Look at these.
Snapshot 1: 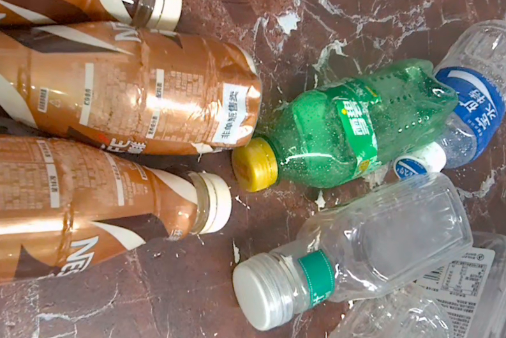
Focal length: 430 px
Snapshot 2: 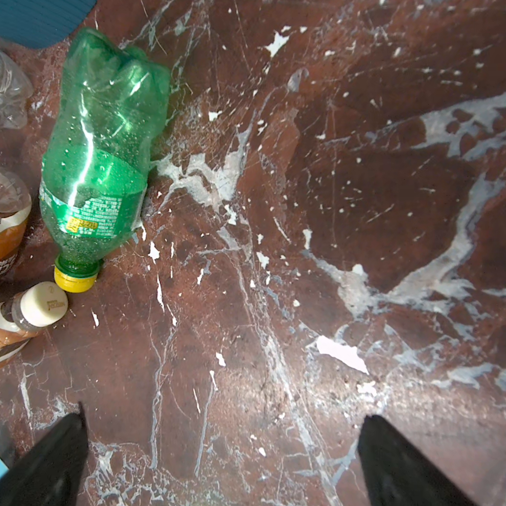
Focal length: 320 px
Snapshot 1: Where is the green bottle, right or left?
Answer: right
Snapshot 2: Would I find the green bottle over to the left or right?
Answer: left
